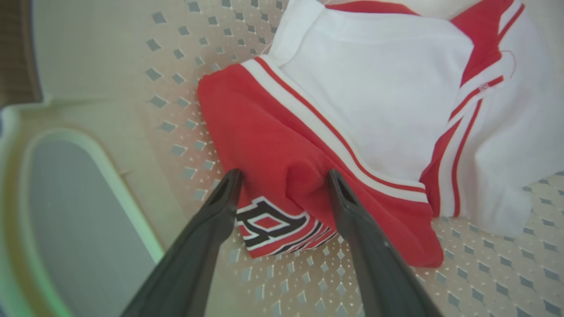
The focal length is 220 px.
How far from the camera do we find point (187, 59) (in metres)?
0.13

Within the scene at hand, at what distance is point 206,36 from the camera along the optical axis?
13.6cm

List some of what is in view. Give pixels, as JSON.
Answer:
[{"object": "clothing", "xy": [352, 101]}]

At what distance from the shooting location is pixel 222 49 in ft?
0.48

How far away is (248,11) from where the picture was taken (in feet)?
0.49

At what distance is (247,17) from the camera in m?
0.15
